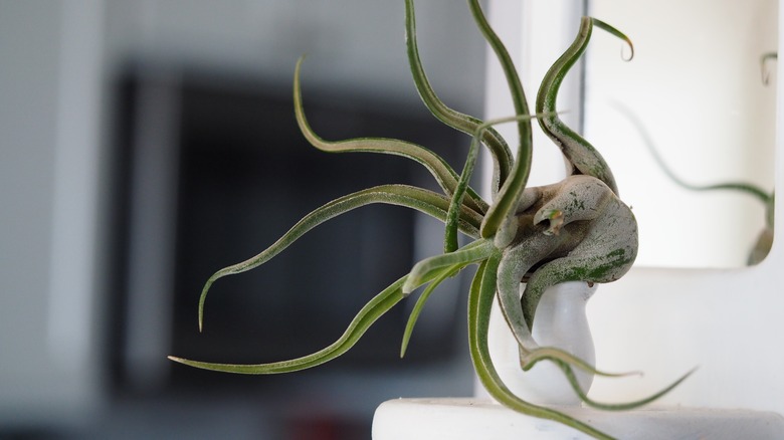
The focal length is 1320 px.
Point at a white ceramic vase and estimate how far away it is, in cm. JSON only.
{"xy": [547, 333], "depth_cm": 52.8}
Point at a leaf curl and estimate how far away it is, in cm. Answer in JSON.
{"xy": [342, 207], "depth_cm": 52.0}
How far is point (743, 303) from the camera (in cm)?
58.8
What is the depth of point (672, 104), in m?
0.64
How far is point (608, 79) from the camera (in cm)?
67.6
